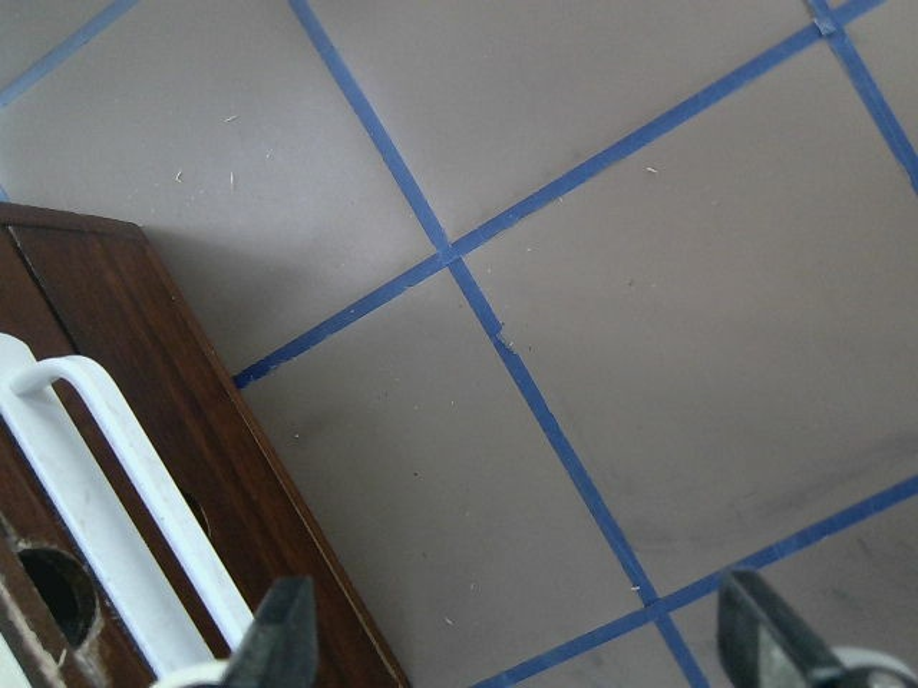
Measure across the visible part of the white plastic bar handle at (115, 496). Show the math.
True span ≈ 15.2 cm
Edges: (25, 344), (211, 657)
Apparent span = √((211 - 25)² + (657 - 344)²) = 364 px
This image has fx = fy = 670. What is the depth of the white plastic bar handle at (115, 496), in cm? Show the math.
Depth = focal length · true span / apparent span = 670 · 15.2 / 364 = 28.0 cm
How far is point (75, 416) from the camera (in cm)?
28.7
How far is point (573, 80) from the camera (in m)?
0.38
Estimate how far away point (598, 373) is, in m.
0.39
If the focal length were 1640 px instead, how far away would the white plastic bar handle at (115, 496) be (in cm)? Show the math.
Depth = focal length · true span / apparent span = 1640 · 15.2 / 364 = 68.5 cm
